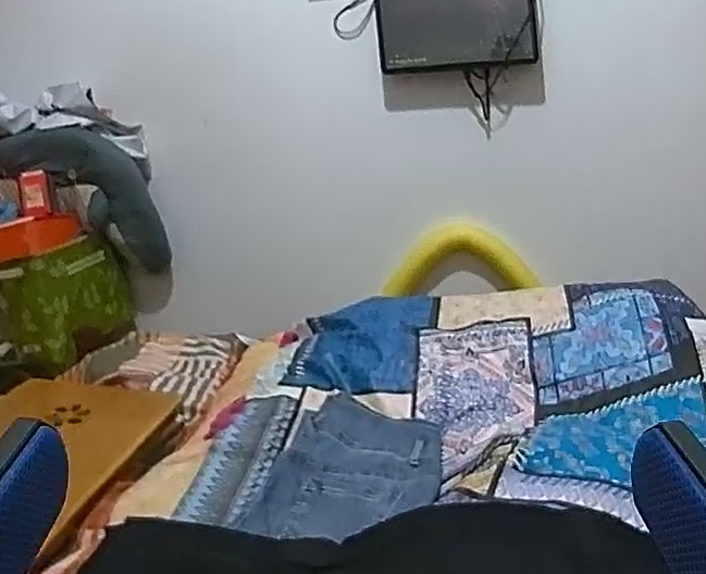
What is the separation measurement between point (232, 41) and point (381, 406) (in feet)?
4.030

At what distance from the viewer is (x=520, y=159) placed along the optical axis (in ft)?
5.472

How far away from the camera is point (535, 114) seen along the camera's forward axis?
1624mm

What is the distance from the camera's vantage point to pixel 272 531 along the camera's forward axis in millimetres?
686

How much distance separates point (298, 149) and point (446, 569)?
1.464 metres

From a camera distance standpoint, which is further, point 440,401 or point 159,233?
point 159,233

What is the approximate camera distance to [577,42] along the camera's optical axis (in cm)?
154.3

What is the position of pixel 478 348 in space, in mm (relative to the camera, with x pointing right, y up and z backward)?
(181, -90, -967)

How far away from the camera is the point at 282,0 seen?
1.677m

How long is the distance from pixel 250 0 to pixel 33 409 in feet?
3.995

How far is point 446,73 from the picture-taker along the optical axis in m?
1.643

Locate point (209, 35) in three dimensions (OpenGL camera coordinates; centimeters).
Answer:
(-39.8, 69.3, -174.8)

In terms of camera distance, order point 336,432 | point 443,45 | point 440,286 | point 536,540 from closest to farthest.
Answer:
point 536,540, point 336,432, point 443,45, point 440,286

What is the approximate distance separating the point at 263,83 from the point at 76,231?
2.152 ft

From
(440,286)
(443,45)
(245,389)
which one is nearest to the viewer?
(245,389)

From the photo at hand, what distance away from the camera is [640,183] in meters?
1.614

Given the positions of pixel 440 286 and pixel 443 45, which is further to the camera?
pixel 440 286

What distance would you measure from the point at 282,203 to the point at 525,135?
0.684 metres

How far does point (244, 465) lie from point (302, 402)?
0.468ft

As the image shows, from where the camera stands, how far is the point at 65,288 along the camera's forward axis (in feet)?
5.502

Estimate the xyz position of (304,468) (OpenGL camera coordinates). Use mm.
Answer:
(-57, -214, -778)

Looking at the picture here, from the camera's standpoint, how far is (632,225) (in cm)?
165.1

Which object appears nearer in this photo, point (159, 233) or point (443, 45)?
point (443, 45)
